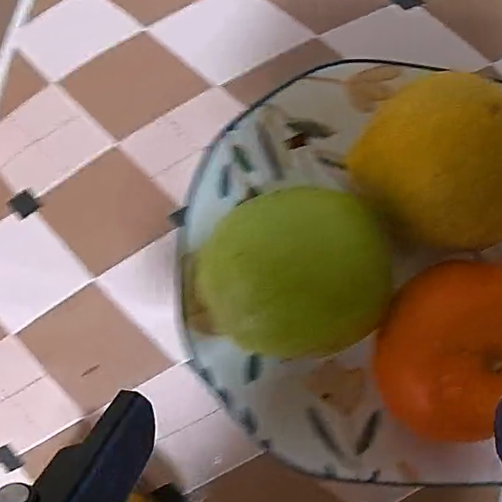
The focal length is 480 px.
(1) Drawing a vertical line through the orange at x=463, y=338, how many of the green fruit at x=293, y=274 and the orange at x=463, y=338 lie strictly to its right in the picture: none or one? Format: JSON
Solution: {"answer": "none"}
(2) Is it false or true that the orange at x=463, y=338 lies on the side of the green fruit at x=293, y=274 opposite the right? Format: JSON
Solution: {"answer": "false"}
